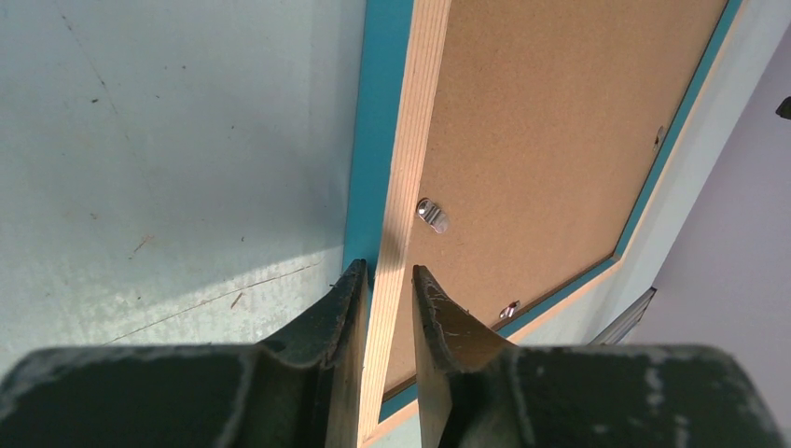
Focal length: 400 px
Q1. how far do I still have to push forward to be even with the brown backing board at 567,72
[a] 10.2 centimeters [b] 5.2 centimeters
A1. a

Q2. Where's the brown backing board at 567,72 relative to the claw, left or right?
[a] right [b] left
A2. a

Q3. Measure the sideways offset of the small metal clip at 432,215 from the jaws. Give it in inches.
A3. 0.6 inches right

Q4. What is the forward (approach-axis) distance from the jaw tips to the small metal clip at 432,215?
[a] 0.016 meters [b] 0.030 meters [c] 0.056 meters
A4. b

